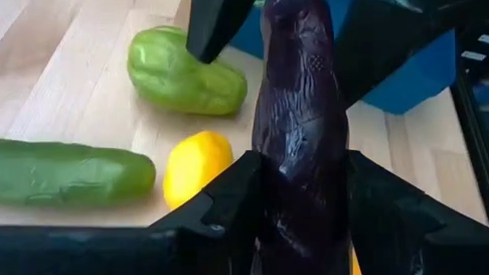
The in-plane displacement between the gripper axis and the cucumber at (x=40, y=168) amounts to 15.4 cm left and 5.0 cm down.
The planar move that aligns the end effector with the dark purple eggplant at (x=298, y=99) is 0.0 cm right and 2.5 cm up.
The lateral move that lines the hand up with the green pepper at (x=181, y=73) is 7.6 cm left.
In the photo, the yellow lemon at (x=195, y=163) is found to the left of the gripper.
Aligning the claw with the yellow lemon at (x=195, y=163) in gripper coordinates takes 5.7 cm left and 5.4 cm down.
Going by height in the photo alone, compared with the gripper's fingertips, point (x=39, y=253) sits lower.
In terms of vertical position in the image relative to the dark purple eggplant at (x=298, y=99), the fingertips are further down.
